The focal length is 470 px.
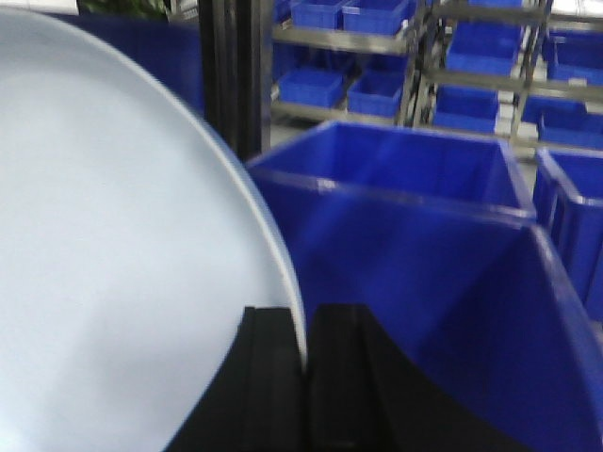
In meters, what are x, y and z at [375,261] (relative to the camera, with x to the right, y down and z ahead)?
(0.084, 0.058, 0.520)

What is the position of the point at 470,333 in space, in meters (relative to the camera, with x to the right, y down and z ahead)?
(0.185, 0.135, 0.511)

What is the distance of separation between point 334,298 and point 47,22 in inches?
18.16

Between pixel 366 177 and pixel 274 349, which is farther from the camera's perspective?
pixel 366 177

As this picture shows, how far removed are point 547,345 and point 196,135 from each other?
30.6cm

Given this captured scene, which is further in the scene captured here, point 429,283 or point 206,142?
point 429,283

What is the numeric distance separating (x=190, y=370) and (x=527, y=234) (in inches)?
14.96

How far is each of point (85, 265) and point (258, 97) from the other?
27.98 inches

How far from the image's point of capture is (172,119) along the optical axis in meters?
0.144

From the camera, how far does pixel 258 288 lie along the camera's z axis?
146mm

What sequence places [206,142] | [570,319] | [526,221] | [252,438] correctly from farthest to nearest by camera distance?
[526,221] → [570,319] → [206,142] → [252,438]

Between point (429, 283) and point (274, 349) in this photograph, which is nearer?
point (274, 349)

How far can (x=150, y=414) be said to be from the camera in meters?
0.168

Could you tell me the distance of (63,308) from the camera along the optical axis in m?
0.175

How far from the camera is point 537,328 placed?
36.2 centimetres

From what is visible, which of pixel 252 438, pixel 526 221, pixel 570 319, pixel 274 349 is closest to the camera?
pixel 252 438

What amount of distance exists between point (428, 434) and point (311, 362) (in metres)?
0.034

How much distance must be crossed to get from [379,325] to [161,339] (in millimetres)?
90

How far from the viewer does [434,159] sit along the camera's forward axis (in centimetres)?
88.0

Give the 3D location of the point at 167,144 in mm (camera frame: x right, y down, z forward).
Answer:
(-42, -20, 149)

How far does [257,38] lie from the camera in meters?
0.807

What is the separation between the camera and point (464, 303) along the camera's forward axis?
1.637 feet

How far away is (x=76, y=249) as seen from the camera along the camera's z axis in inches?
6.66
